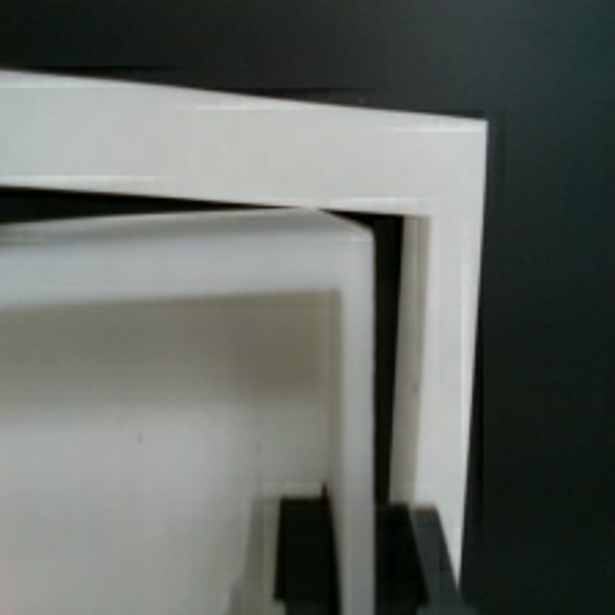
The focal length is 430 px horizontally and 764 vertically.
(1) Report the depth value at the point at (531, 487). Roughly is fine.
Solution: About 206 millimeters
(2) Checking: how far is the point at (270, 45) from my camera right now? Roughly is fine.
Solution: About 174 millimeters
(3) Does the gap between the lens and the point at (473, 113) exceed 120 millimeters?
Solution: Yep
(4) If I'm looking through this camera, how far away is the point at (116, 212)? Roughly is fine.
Solution: About 170 millimeters
(5) Can you tell how far the point at (599, 380) is from the camera? Roughly is fine.
Solution: About 206 millimeters
(6) Taking 60 millimeters as the threshold, is the point at (317, 122) beyond it from the camera?
Solution: Yep
(7) How far back from the lens is the point at (501, 503)? Roughly is fine.
Solution: About 205 millimeters
(8) How distant is the point at (116, 212) from the point at (501, 503)? Roughly is fine.
Solution: About 184 millimeters
